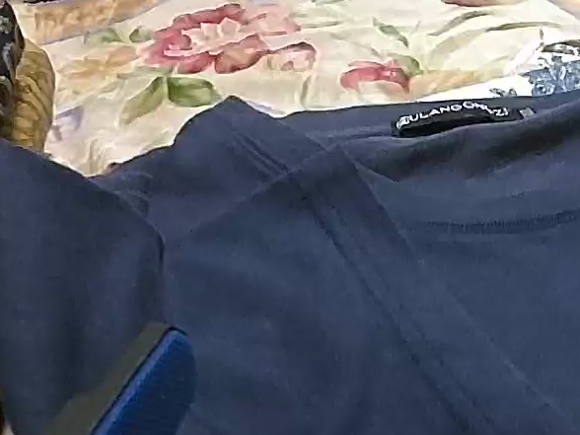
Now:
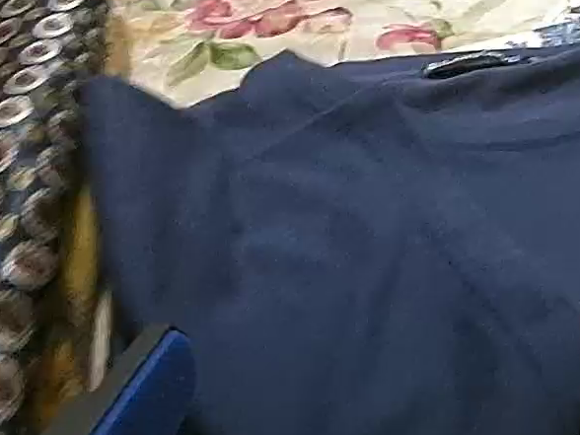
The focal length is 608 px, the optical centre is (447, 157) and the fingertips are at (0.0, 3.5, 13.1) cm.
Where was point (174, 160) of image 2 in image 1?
[83, 253]
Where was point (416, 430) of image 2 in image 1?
out of view
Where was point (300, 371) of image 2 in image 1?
out of view
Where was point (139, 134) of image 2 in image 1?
[38, 222]
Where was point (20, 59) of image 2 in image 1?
out of view
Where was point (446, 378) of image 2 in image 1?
out of view
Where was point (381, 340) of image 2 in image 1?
out of view
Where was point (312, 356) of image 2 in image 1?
out of view
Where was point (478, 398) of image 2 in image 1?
out of view
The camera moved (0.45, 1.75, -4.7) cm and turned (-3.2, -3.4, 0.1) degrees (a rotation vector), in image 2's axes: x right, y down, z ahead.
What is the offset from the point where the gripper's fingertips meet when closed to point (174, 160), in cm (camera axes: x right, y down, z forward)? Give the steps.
In image 1: (83, 253)
Lens distortion: too large to triangulate
Depth ≈ 20.4 cm
Right of the camera ≈ -9.9 cm
Down from the camera ≈ 0.1 cm
Offset = (right, down, depth) − fingertips = (-9.9, 0.1, 20.4) − (0.0, 3.5, 13.1) = (-9.9, -3.4, 7.3) cm
Would the fingertips close on that exact spot? no
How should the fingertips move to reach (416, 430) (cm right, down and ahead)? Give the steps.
In image 1: out of view, so can't triangulate
Depth ≈ 15.4 cm
Right of the camera ≈ -0.8 cm
Down from the camera ≈ 7.5 cm
Offset = (right, down, depth) − fingertips = (-0.8, 7.5, 15.4) − (0.0, 3.5, 13.1) = (-0.8, 4.0, 2.3) cm
Would the fingertips close on that exact spot? no
